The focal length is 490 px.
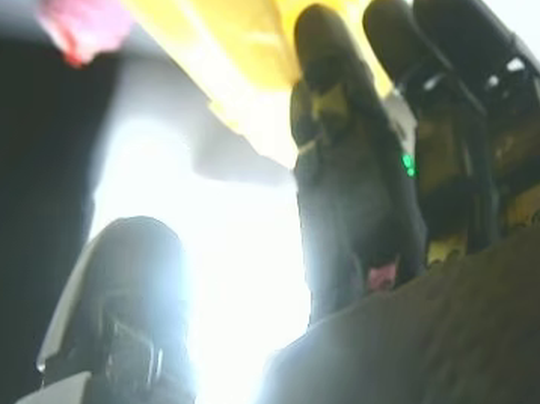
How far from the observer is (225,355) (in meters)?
0.49

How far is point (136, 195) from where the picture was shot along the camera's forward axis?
55.0 centimetres

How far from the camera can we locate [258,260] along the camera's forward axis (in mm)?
487

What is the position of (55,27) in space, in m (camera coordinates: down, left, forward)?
(-0.134, 0.163, 0.405)

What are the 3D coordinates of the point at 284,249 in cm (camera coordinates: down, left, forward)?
(4.6, -1.4, 47.8)

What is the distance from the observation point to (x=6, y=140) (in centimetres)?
66.3

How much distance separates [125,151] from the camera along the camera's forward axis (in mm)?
564

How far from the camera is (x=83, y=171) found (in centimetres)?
60.0

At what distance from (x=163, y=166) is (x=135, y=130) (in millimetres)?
58

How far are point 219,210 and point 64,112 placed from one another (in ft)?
0.85

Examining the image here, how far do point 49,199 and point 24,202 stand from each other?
3.6cm

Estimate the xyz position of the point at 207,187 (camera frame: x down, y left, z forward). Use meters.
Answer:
(-0.015, 0.062, 0.517)

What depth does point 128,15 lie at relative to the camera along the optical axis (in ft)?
1.41

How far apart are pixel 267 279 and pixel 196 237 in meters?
0.09

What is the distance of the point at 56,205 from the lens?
2.045ft

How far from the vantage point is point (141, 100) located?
1.860 ft
